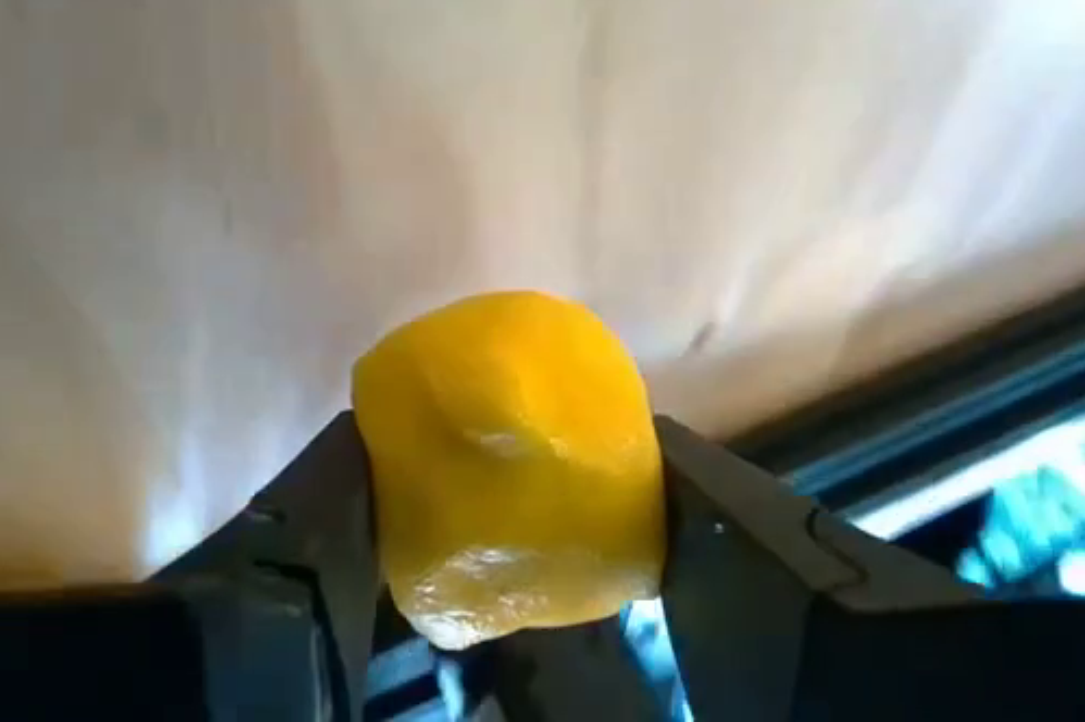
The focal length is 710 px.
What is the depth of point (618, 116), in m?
0.130
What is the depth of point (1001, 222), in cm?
21.0
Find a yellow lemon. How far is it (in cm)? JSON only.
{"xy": [509, 462], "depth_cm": 8.1}
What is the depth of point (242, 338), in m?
0.131
